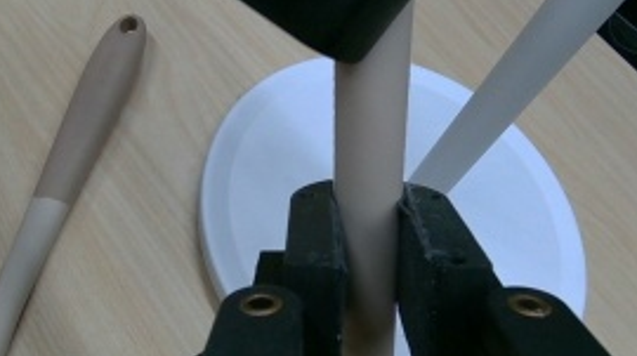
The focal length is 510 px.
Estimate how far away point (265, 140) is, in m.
0.262
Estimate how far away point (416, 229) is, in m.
0.081
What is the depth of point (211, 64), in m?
0.290
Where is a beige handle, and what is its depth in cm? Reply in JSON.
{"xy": [107, 81], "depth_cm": 24.7}
